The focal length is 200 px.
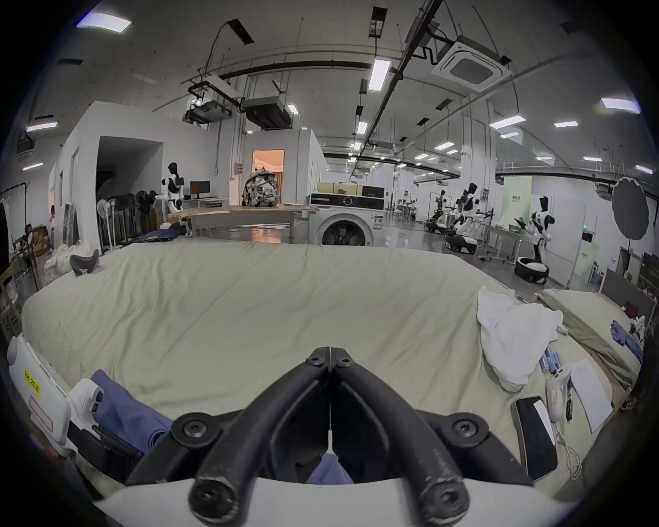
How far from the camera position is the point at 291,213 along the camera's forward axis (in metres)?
1.41

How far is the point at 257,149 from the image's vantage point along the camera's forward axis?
5.63 m

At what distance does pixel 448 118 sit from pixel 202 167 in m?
8.54

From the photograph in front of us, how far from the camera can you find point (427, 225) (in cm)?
615.6

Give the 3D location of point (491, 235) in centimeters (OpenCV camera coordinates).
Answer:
(486.5, -85.2, 450.6)

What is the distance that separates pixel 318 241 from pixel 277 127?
5.92 m

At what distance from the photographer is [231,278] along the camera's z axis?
56.0 cm

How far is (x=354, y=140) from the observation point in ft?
22.78

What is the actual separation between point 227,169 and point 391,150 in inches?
243.48

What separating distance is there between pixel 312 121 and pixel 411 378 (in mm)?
9090

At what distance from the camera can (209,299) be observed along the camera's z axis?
1.426 feet

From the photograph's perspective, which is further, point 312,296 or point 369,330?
point 312,296

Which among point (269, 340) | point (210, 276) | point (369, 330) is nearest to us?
point (269, 340)

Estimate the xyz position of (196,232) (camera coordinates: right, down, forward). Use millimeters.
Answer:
(-864, -202, 1071)

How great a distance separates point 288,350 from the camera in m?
0.32

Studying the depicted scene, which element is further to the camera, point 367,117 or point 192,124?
point 367,117

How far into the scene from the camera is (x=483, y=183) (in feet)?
15.50

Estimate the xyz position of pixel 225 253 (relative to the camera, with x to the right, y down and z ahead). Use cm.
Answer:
(-45.5, -4.6, 78.0)

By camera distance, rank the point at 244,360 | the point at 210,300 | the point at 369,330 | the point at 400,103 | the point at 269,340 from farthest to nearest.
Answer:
the point at 400,103, the point at 210,300, the point at 369,330, the point at 269,340, the point at 244,360

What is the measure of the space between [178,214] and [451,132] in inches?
334.00

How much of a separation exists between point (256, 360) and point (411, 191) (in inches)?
315.10

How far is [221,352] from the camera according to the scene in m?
0.29

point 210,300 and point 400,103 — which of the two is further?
point 400,103
